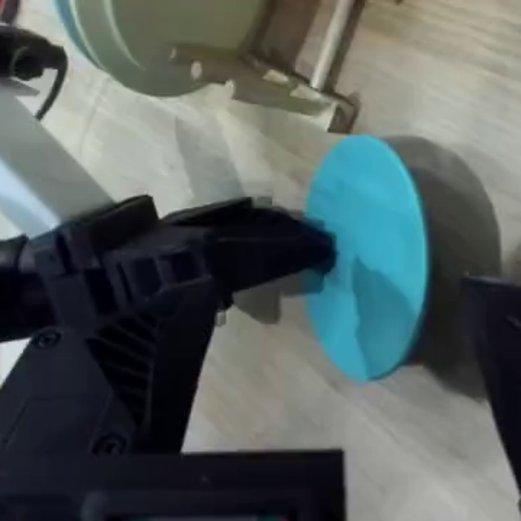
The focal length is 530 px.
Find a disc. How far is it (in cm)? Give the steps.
Location: (366, 298)
Edge pixels: (366, 136), (369, 379)
Span in pixels = sqrt((369 - 366)**2 + (379 - 136)**2) = 243 px
Actual span ~ 10.9 cm
Distance = focal length * actual span / span in pixels = 530 * 10.9 / 243 = 23.8 cm
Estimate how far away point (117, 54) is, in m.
0.242
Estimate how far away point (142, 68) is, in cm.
25.2
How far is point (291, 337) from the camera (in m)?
0.317
